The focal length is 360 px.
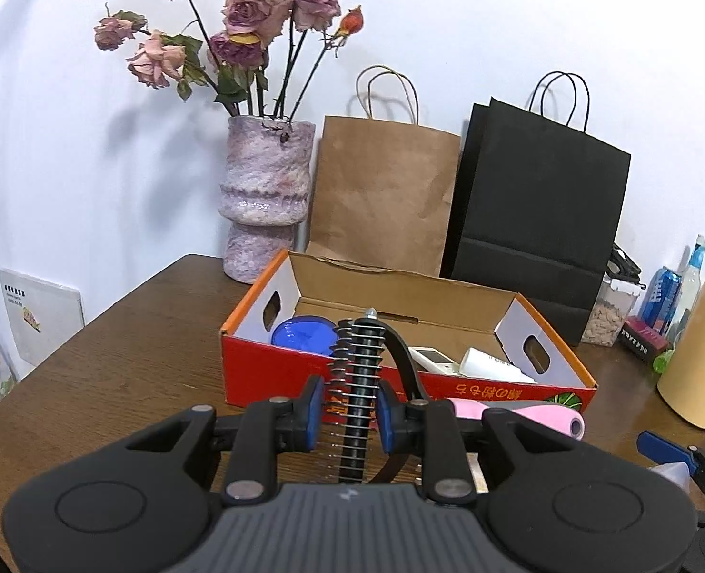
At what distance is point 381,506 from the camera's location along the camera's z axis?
0.05 m

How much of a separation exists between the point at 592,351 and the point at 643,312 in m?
0.26

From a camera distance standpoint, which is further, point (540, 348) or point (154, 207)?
point (154, 207)

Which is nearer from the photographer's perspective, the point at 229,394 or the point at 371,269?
the point at 229,394

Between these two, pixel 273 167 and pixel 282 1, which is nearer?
pixel 282 1

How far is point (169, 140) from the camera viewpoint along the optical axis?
1.791 feet

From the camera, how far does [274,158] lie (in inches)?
16.96

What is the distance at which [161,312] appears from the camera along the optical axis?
393 mm

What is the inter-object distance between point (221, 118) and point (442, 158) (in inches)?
14.60

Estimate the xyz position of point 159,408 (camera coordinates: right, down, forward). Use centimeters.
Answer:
(-16.1, 10.1, 25.2)

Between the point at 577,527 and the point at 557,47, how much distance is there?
67.9 centimetres

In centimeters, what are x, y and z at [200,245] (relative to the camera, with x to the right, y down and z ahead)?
(-28.2, -7.8, 61.4)

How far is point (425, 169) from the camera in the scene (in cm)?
48.0

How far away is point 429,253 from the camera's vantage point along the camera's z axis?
50.7 centimetres

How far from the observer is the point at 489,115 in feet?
1.34

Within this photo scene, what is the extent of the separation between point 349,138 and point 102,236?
0.56 metres

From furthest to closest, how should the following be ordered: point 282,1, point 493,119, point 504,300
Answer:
point 504,300
point 493,119
point 282,1

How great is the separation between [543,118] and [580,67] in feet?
0.69

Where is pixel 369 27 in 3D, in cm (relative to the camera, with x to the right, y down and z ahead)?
(2.8, -41.5, 45.9)

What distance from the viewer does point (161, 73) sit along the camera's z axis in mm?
314

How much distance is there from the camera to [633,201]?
0.52 meters

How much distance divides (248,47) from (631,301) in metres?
0.68

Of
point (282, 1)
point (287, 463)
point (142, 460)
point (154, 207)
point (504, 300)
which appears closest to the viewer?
point (142, 460)
